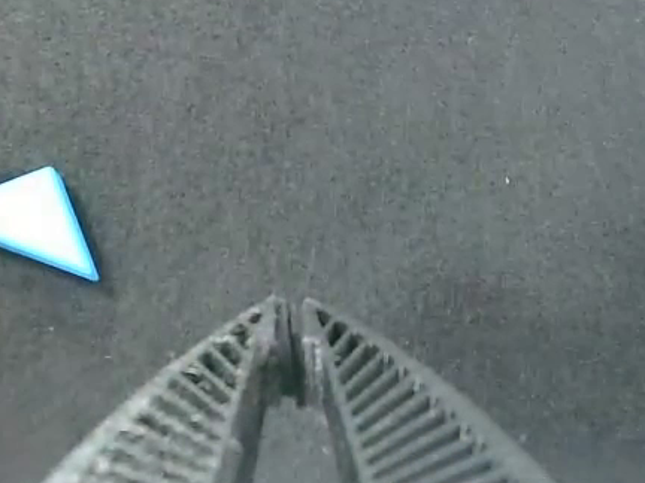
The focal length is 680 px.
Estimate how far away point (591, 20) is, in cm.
22.3
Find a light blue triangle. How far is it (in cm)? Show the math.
Position in the image: (18, 222)
Edge pixels: (10, 251), (40, 168)
Apparent span = sqrt((40 - 10)^2 + (251 - 168)^2) = 88 px
True span ≈ 2.4 cm
Distance = focal length * true span / apparent span = 680 * 2.4 / 88 = 18.5 cm
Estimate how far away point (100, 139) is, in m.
0.198
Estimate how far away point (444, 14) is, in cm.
22.0
